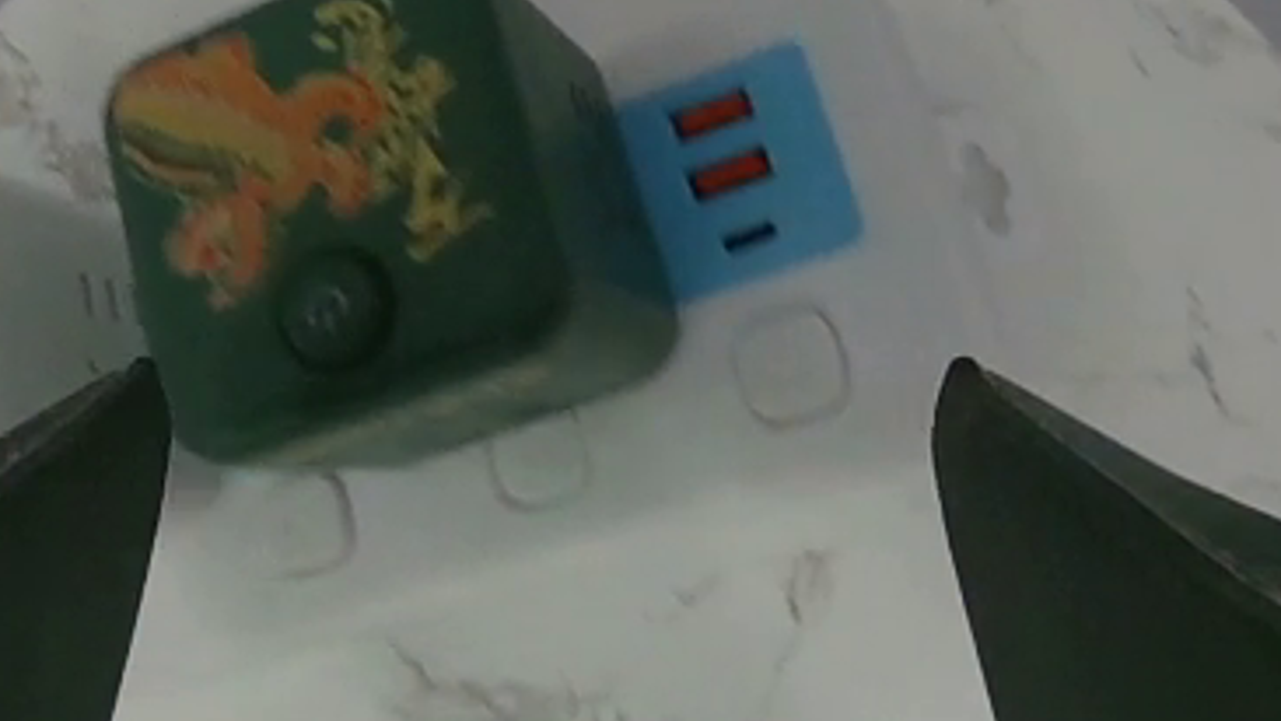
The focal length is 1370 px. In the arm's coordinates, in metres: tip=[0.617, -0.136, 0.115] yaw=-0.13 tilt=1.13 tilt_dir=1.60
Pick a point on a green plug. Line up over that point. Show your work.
Green plug: pixel (369, 215)
Going straight down, the gripper lands at: (682, 448)
Gap right in the image ≈ -0.023 m
Gap up in the image ≈ 0.024 m
Image right, in the arm's axes = (cos(yaw), sin(yaw)) = (cos(-0.13), sin(-0.13)) = (0.992, -0.130)
Image up, in the arm's axes = (-sin(yaw), cos(yaw)) = (0.130, 0.992)
Move = gap right × image right + gap up × image up = -0.023 × (0.992, -0.130) + 0.024 × (0.130, 0.992) = (-0.020, 0.027) m
Goal = tip + move = (0.617, -0.136) + (-0.020, 0.027) = (0.597, -0.109) m
Length of the move = √((-0.020)² + 0.027²) = 0.034 m
Lined up already (within 0.02 m)? 0.034 ≥ 0.02, so no
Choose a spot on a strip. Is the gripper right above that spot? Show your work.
Strip: pixel (799, 372)
Going straight down, the gripper lands at: (682, 448)
Gap right in the image ≈ 0.018 m
Gap up in the image ≈ 0.010 m
Image right, in the arm's axes = (cos(yaw), sin(yaw)) = (cos(-0.13), sin(-0.13)) = (0.992, -0.130)
Image up, in the arm's axes = (-sin(yaw), cos(yaw)) = (0.130, 0.992)
Move = gap right × image right + gap up × image up = 0.018 × (0.992, -0.130) + 0.010 × (0.130, 0.992) = (0.019, 0.008) m
Goal = tip + move = (0.617, -0.136) + (0.019, 0.008) = (0.636, -0.128) m
Length of the move = √(0.019² + 0.008²) = 0.021 m
Lined up (within 0.02 m)? 0.021 ≥ 0.02, so no
